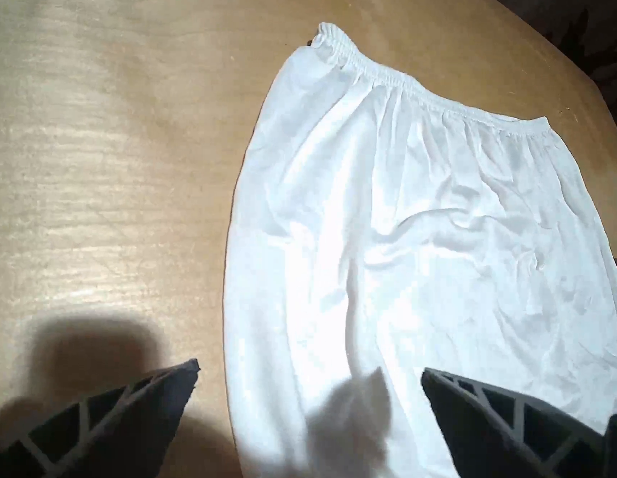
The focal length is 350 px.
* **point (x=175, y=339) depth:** 11.5cm
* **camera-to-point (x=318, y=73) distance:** 18.7cm
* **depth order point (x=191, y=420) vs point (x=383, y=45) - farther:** Point (x=383, y=45)
